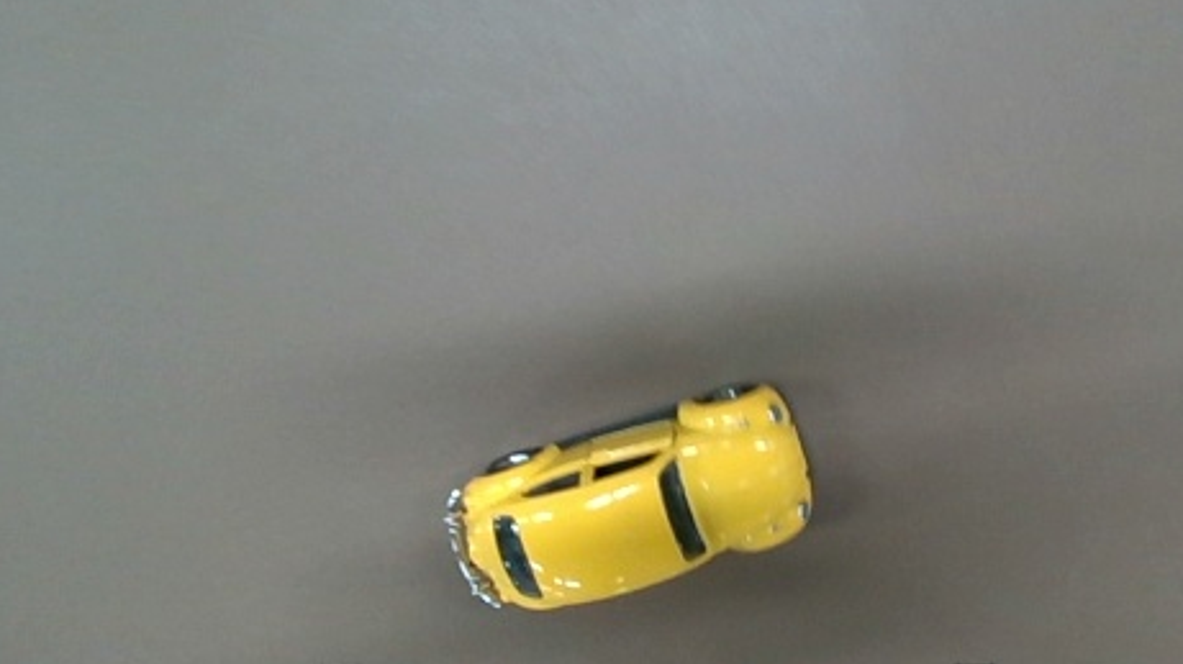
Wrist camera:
**Question:** The car width?
(A) 48 mm (B) 30 mm
**Answer:** (A)

